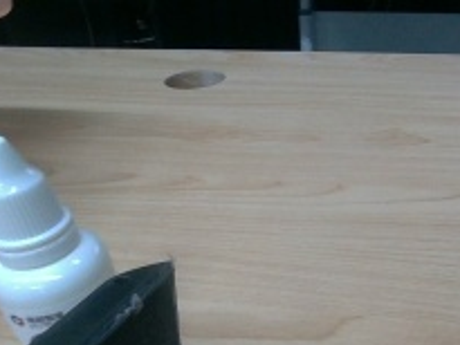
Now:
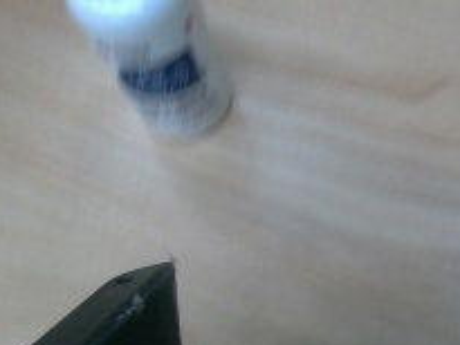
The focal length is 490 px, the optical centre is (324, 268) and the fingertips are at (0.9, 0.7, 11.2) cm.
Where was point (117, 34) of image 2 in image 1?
[32, 306]
